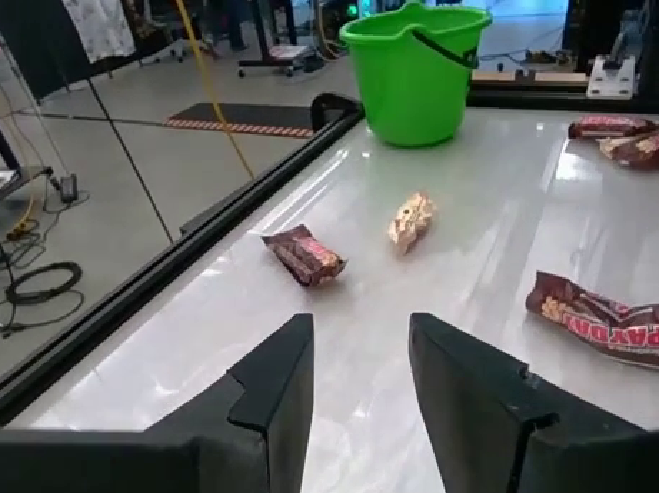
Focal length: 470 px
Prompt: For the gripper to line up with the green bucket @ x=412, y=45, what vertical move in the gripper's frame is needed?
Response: Shift 0.102 metres up to line up.

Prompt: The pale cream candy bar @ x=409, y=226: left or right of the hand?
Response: right

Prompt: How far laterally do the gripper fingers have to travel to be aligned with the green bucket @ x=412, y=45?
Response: My estimate is 0.082 metres to the right.

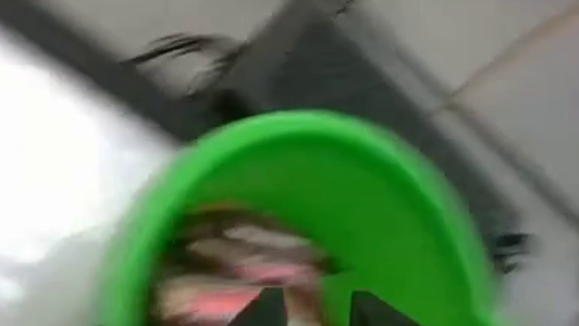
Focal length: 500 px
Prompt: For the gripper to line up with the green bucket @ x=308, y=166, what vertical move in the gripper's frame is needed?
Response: Shift 0.004 metres up to line up.

